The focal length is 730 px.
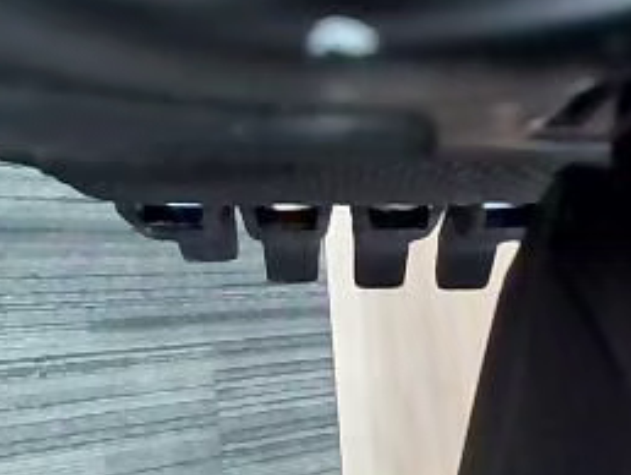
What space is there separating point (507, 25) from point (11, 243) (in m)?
0.535

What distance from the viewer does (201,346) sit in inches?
23.48

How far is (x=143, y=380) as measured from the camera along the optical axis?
568 mm

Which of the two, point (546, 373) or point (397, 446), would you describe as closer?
point (546, 373)

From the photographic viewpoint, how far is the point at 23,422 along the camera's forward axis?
520mm

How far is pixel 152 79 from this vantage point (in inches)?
2.17

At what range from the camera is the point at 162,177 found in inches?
3.22

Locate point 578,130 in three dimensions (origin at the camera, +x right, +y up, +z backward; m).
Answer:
(0.022, 0.009, -0.061)

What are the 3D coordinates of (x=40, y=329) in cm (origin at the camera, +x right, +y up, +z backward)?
(-19.7, -6.8, -53.5)

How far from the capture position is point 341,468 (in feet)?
2.128

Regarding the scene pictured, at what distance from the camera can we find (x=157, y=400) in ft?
1.875

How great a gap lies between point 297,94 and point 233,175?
2.5 cm

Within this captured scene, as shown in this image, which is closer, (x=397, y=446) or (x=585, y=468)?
(x=585, y=468)

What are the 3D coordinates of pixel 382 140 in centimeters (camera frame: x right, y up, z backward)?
(0.6, 0.8, -6.5)

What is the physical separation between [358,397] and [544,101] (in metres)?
0.599

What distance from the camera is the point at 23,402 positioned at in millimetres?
522

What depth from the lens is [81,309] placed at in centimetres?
55.2

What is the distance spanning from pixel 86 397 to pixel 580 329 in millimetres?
539

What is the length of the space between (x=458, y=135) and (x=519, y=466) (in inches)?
1.09
